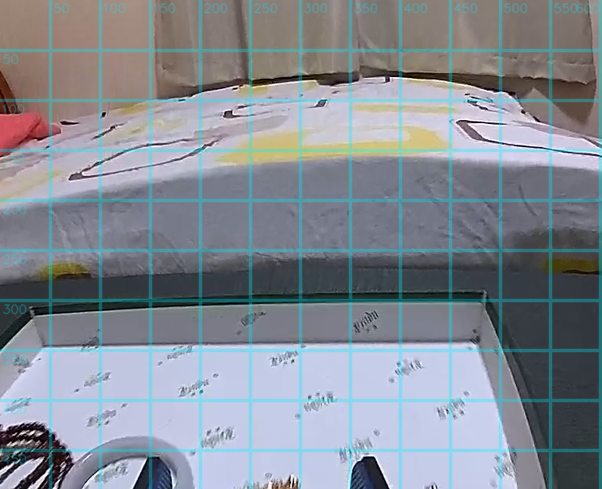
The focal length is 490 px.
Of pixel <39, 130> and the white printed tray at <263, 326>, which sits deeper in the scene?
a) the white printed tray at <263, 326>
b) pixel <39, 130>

b

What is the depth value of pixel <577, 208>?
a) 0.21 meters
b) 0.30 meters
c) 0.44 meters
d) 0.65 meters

c

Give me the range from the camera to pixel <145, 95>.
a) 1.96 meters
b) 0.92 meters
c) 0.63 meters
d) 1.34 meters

a

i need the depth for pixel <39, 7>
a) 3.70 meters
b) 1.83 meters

b

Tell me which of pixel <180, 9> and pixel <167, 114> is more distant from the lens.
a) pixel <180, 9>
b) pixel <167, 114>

a

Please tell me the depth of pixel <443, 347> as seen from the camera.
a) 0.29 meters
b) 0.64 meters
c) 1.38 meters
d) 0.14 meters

a

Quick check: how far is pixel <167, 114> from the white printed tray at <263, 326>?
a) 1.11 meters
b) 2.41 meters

a

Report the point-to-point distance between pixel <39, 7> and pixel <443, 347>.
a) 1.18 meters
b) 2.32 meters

b

